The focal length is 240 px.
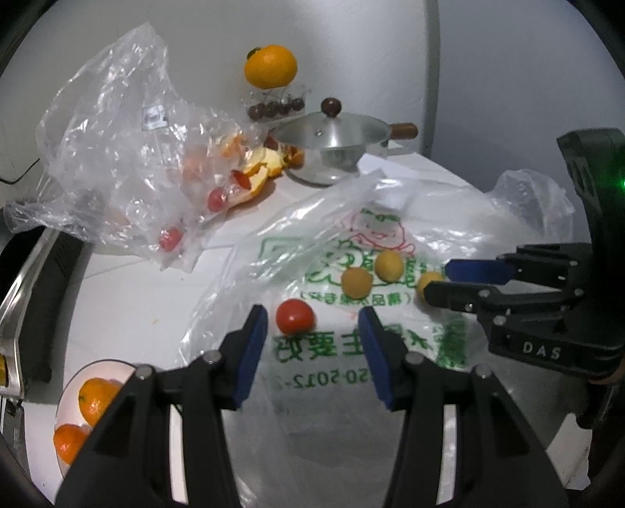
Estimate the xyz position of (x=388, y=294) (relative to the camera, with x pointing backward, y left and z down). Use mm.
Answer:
(-192, -65, 35)

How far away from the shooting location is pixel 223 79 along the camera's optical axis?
38.7cm

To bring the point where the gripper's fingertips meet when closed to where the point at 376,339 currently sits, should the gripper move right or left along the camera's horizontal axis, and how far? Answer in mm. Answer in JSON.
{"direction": "right", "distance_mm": 27}

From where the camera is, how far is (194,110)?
9.01 inches

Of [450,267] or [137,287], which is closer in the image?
[450,267]

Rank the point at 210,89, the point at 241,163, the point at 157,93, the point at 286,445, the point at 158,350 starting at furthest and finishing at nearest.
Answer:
the point at 210,89 > the point at 241,163 > the point at 157,93 > the point at 158,350 > the point at 286,445

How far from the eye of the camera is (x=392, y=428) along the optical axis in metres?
0.116

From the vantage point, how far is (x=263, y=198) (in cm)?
30.8

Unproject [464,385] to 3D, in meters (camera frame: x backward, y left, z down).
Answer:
(-0.062, -0.055, 0.047)

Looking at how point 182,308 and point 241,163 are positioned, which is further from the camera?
point 241,163

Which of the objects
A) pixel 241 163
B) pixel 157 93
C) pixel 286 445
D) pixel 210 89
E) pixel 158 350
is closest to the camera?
pixel 286 445

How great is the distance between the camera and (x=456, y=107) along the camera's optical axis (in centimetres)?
37.8

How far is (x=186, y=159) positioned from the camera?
22.9cm

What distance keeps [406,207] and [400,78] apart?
2.061 ft

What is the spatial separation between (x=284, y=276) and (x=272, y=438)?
0.123 metres

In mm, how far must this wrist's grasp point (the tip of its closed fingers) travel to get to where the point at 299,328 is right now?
35

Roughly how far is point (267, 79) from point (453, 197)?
361 mm

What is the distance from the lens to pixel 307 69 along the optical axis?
447mm

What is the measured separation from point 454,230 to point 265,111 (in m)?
0.383

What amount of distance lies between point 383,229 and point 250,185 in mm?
183

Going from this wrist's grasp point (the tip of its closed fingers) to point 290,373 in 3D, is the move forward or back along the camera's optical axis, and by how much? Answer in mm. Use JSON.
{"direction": "forward", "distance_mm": 22}

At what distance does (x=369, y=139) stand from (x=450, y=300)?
0.242m

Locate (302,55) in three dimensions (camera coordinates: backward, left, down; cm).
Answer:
(-41.7, 1.9, -45.8)

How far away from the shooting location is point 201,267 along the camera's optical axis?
0.231 m

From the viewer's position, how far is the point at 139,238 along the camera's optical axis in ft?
0.770

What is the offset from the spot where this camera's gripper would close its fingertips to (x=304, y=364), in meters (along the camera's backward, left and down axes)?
(-0.026, 0.004, 0.044)
